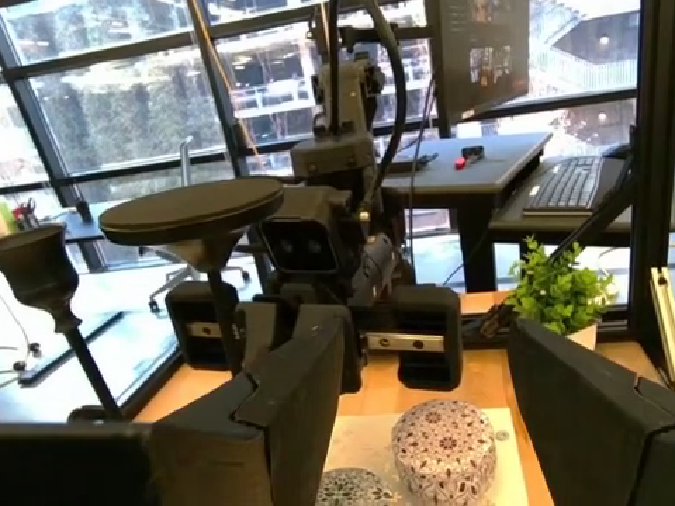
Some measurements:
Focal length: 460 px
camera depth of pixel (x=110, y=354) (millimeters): 2780
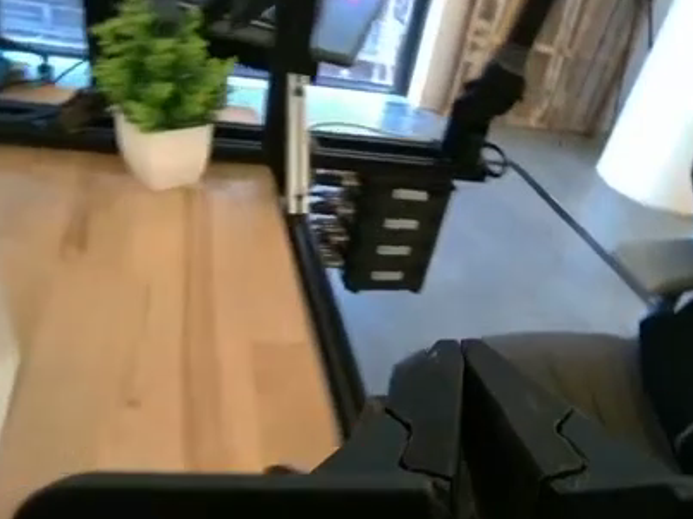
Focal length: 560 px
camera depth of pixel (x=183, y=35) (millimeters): 529
